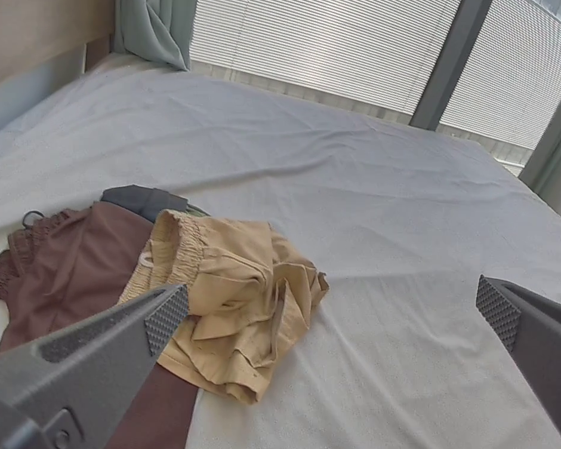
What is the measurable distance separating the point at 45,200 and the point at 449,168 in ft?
4.18

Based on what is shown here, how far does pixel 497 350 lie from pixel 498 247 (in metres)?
0.37

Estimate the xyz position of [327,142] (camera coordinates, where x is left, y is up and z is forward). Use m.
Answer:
(-0.154, 0.268, 0.991)

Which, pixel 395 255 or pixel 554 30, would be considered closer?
pixel 395 255

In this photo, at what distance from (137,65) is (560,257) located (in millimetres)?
1647

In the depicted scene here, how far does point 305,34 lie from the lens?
46.75 inches

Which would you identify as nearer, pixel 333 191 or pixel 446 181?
pixel 333 191

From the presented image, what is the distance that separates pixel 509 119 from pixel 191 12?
1.86 metres

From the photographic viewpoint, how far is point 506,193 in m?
1.08

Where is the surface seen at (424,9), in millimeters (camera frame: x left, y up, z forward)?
(-701, 1024, 1142)

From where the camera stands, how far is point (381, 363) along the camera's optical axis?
0.46 m

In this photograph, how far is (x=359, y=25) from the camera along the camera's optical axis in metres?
1.18

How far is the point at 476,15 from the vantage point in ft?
3.48

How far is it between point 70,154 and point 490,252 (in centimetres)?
104.0

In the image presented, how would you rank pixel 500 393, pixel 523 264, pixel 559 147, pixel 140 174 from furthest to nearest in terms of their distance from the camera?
1. pixel 559 147
2. pixel 523 264
3. pixel 140 174
4. pixel 500 393

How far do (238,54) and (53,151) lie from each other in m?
0.93

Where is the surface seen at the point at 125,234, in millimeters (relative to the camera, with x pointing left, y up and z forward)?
(230, -23, 451)

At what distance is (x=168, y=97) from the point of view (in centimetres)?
92.6

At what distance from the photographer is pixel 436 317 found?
0.55 meters

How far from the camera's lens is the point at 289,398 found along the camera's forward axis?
40.0 centimetres

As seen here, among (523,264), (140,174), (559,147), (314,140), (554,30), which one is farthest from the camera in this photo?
(559,147)

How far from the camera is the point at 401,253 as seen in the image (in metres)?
0.66

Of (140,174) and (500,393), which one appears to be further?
(140,174)
